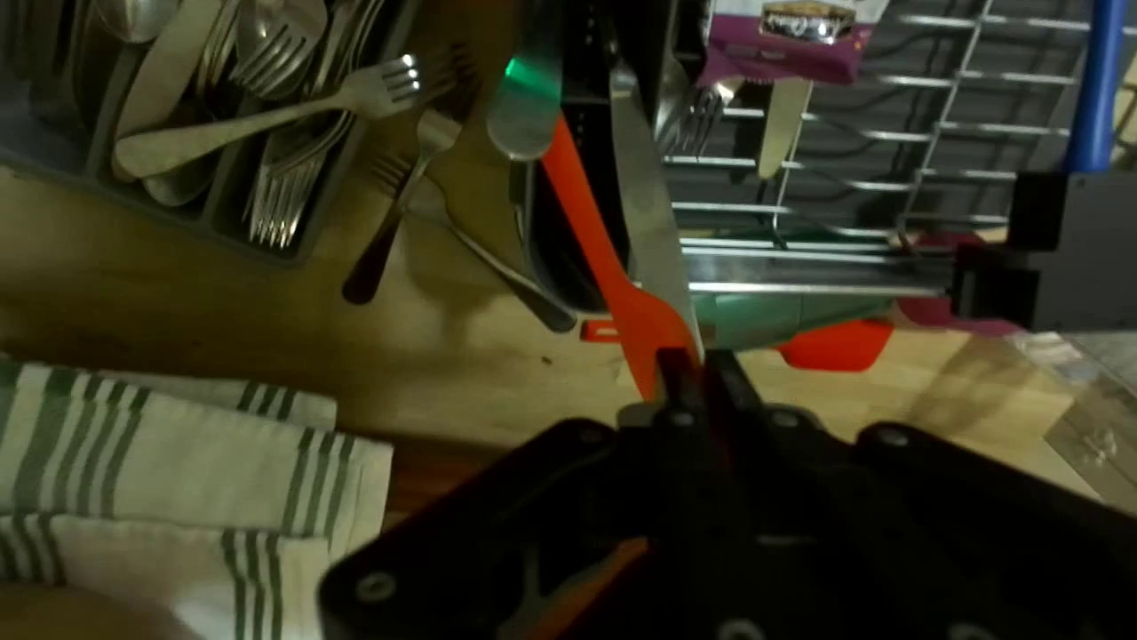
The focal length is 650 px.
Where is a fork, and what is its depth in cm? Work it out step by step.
Location: (385, 87)
Edges: (122, 166), (453, 69)
Apparent size = sqrt((453 - 122)^2 + (166 - 69)^2) = 345 px
True size: about 19.9 cm
Depth = focal length * true size / apparent size = 650 * 19.9 / 345 = 37.5 cm
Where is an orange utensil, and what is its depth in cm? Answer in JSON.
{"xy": [649, 323], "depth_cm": 18.5}
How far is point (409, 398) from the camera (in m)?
0.544
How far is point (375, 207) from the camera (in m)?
0.447
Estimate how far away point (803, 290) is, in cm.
38.3
